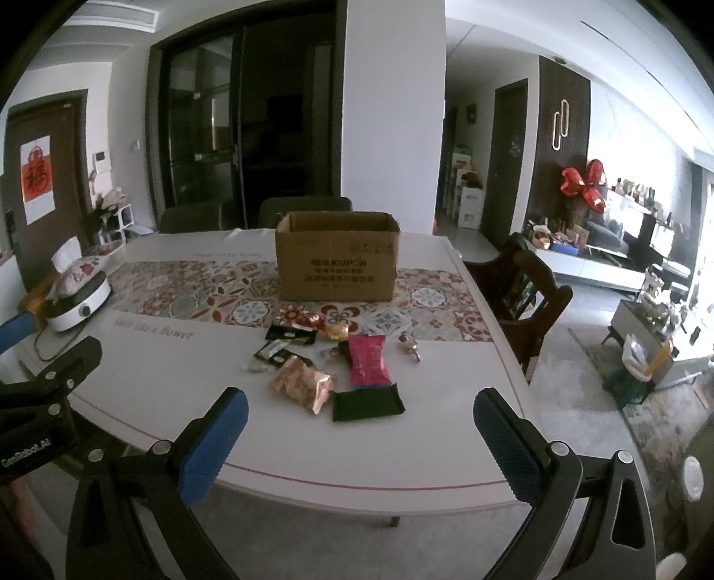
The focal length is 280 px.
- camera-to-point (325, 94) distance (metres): 1.32
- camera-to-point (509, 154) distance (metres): 2.49
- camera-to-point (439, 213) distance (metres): 3.95
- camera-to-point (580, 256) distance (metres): 2.00
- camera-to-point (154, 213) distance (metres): 1.66
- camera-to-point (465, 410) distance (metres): 0.34
